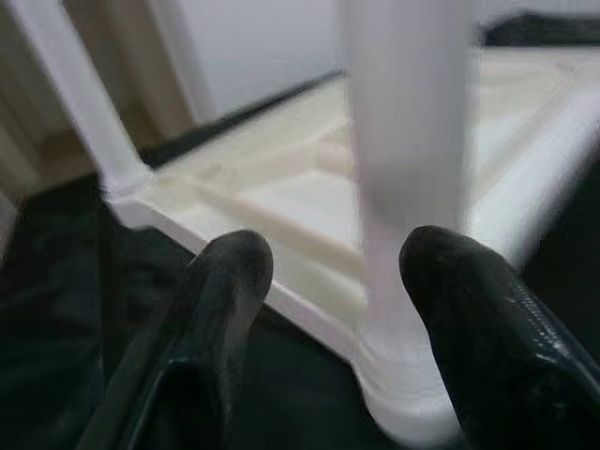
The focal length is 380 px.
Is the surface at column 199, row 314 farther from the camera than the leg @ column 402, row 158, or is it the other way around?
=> the leg @ column 402, row 158
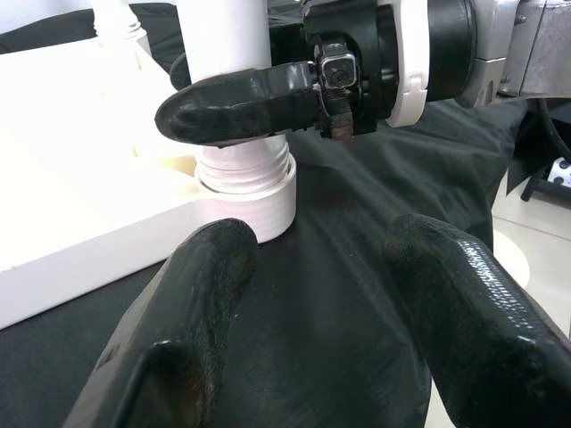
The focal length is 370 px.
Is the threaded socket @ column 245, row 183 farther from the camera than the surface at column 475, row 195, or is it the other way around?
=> the surface at column 475, row 195
